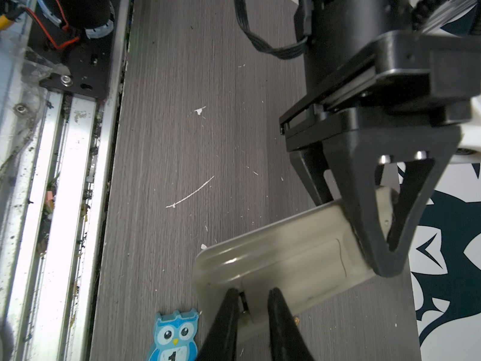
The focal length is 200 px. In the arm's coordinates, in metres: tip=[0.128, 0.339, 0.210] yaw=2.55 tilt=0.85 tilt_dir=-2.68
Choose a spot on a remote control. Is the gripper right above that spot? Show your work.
Remote control: at (292, 259)
Going straight down, the gripper lands at: (251, 297)
Error right in the picture ≈ 0.019 m
Error up in the picture ≈ 0.015 m
Picture right, in the arm's axes = (cos(yaw), sin(yaw)) = (cos(2.55), sin(2.55)) = (-0.830, 0.558)
Picture up, in the arm's axes = (-sin(yaw), cos(yaw)) = (-0.558, -0.830)
Move = error right · picture right + error up · picture up = 0.019 · (-0.830, 0.558) + 0.015 · (-0.558, -0.830) = (-0.024, -0.002) m
New position = tip + move = (0.128, 0.339) + (-0.024, -0.002) = (0.104, 0.337) m
Length of the move = √((-0.024)² + (-0.002)²) = 0.024 m
Lined up (within 0.02 m)? 0.024 ≥ 0.02, so no
